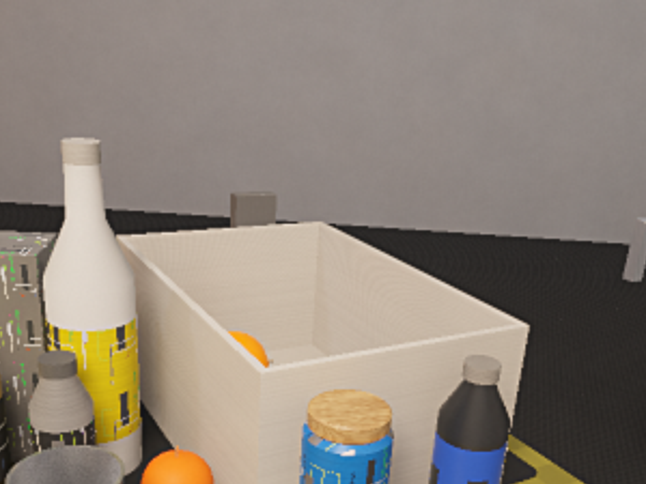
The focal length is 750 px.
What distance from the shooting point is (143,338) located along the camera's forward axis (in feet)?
2.604

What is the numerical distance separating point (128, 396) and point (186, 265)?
24.4 cm

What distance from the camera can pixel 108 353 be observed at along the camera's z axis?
646mm

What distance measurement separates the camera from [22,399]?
677 mm

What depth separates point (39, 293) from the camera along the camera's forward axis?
0.653m

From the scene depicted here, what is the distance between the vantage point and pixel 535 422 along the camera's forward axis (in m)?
2.084

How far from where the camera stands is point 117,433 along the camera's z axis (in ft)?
2.194

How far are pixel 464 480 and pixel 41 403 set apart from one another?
34.7 centimetres

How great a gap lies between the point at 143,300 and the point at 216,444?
0.211m

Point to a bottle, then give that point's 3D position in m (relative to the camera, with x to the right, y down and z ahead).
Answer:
(95,304), at (-0.190, 0.053, 0.630)

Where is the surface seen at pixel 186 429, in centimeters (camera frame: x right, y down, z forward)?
(-13.0, 17.7, 69.5)

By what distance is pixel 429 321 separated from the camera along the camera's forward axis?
770mm

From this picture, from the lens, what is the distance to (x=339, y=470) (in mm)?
509

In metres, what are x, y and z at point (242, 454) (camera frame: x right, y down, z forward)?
(-0.064, 0.167, 0.575)
